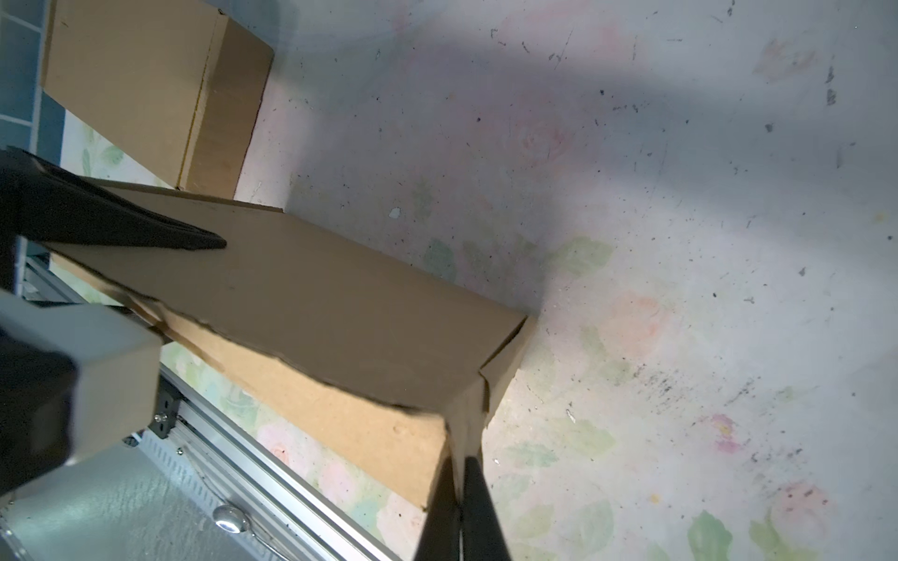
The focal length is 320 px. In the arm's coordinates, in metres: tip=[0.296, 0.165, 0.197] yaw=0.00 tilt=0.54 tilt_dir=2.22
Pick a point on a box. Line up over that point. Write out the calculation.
Box: pixel (157, 71)
Spot straight below the gripper: (472, 440)
Error right in the image: about -0.352 m
Error up in the image: about 0.248 m
Image right, in the arm's axes = (cos(yaw), sin(yaw)) = (cos(0.00), sin(0.00)) = (1.000, 0.000)
Image up, in the arm's axes = (-sin(yaw), cos(yaw)) = (0.000, 1.000)
Move = error right * image right + error up * image up = -0.352 * (1.000, 0.000) + 0.248 * (0.000, 1.000) = (-0.352, 0.248) m
Goal = tip + move = (0.296, 0.165) + (-0.352, 0.248) = (-0.056, 0.413) m
Length of the move = sqrt((-0.352)^2 + 0.248^2) = 0.431 m
Lined up to begin with (within 0.02 m)? 0.431 >= 0.02, so no
